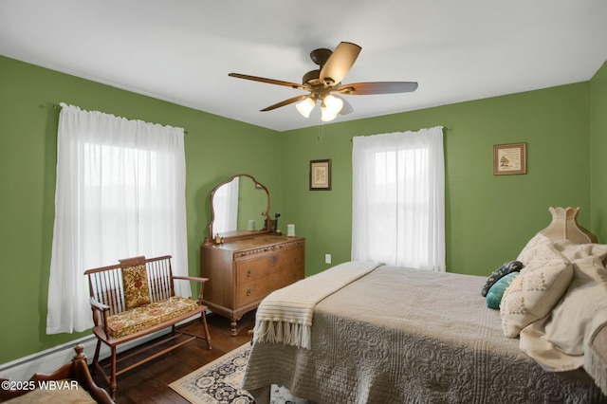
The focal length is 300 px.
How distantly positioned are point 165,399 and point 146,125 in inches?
96.7

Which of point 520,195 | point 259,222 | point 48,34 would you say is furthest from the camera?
point 259,222

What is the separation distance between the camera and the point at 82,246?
2.60 meters

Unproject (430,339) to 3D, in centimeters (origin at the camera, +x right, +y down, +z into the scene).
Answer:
(66, 71, 155)

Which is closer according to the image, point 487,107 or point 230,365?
point 230,365

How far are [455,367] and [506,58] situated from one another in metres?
2.29

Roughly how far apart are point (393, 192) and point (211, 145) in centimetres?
239

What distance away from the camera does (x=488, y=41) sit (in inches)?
81.7

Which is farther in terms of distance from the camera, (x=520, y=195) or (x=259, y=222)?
(x=259, y=222)

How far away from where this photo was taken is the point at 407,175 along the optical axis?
12.2 feet

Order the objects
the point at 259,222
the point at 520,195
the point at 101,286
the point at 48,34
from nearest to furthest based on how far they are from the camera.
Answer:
the point at 48,34, the point at 101,286, the point at 520,195, the point at 259,222

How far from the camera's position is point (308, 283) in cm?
233

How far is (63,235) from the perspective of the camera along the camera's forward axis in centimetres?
248

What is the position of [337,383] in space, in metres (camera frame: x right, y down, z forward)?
(0.20, 1.06, 1.75)

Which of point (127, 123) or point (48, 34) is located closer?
point (48, 34)

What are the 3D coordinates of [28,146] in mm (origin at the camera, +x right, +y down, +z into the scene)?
(-2184, -441, 2377)

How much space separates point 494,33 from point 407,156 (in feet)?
5.97

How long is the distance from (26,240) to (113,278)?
0.69 meters

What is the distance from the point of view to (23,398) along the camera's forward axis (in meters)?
1.19

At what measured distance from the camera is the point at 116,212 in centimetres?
284

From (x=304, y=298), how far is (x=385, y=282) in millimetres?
799

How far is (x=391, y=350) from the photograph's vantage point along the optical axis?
5.33ft

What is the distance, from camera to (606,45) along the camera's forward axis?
2156mm
